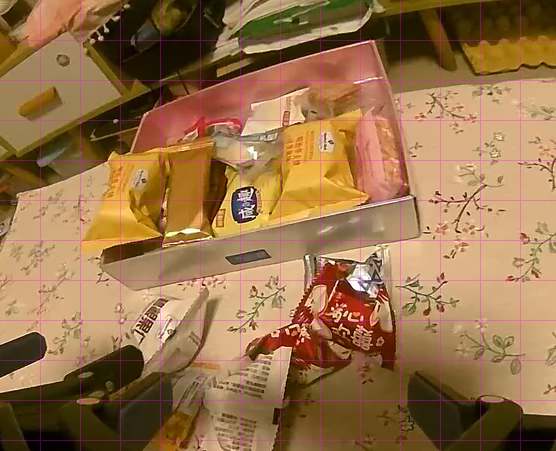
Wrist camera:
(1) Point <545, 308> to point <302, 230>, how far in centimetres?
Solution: 17.3
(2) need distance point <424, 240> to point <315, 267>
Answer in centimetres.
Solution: 8.0
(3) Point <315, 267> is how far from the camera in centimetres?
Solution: 29.1
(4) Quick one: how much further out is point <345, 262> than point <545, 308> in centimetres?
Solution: 5.7
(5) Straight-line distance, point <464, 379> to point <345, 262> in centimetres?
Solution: 11.2
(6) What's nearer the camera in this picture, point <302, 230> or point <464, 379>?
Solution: point <464, 379>
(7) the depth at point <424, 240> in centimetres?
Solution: 29.1
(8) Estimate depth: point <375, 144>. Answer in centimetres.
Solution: 29.6
